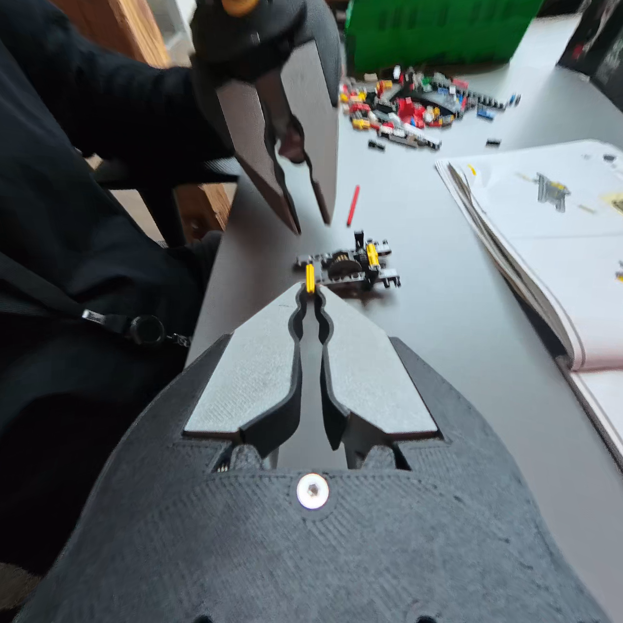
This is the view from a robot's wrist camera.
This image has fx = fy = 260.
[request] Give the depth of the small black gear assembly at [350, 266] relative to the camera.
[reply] ~0.218 metres
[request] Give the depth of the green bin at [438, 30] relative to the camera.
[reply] ~0.416 metres
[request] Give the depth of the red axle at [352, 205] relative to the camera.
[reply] ~0.281 metres
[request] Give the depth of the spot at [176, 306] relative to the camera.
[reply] ~0.263 metres
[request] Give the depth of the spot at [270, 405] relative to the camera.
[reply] ~0.070 metres
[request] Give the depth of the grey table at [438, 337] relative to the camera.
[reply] ~0.202 metres
